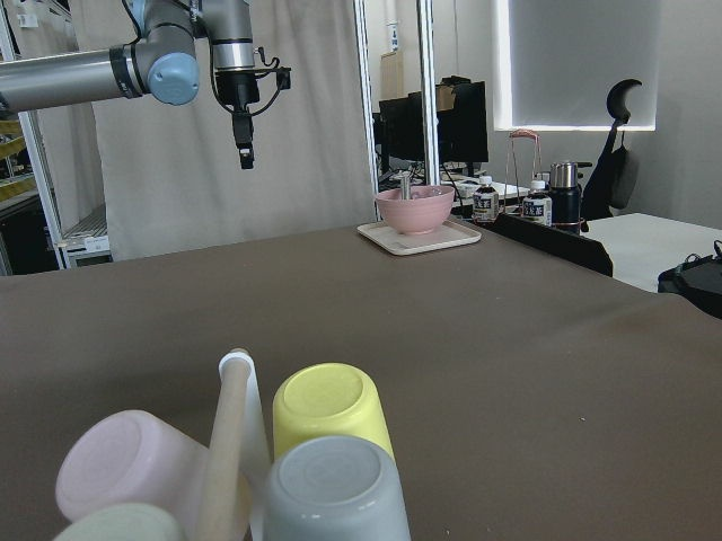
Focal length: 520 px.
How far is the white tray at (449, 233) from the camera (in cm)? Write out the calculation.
True size: about 26.0 cm
Edge pixels: (368, 238), (480, 238)
Apparent size = 480 - 368 = 112 px
Distance from the camera = focal length * true size / apparent size = 520 * 26.0 / 112 = 120.7 cm
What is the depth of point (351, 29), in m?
1.91
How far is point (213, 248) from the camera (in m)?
1.36
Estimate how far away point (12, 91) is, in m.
0.77
